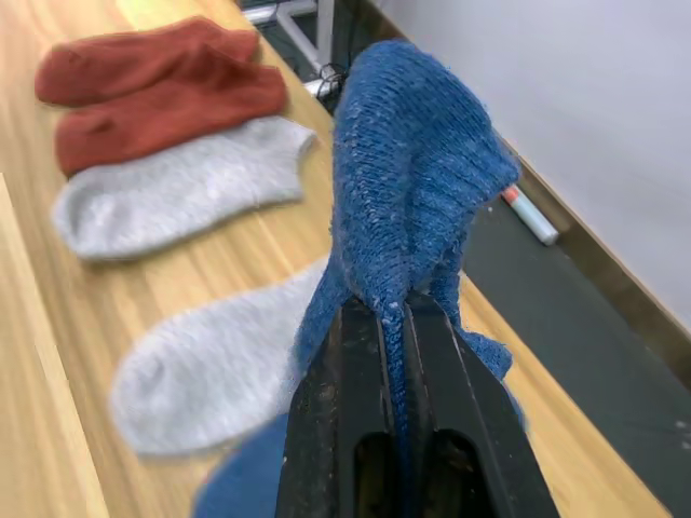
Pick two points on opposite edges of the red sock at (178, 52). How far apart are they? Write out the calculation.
True size: about 18.5 cm
Edge pixels: (34, 82), (257, 37)
Size in pixels = sqrt((257 - 34)^2 + (82 - 37)^2) = 227 px
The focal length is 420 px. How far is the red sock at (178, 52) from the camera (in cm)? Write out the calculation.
Distance = focal length * true size / size in pixels = 420 * 18.5 / 227 = 34.2 cm
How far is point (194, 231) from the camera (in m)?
0.291
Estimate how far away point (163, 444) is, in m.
0.230
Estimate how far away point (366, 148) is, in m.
0.094
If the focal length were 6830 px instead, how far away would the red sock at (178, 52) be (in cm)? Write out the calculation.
Distance = focal length * true size / size in pixels = 6830 * 18.5 / 227 = 556.6 cm
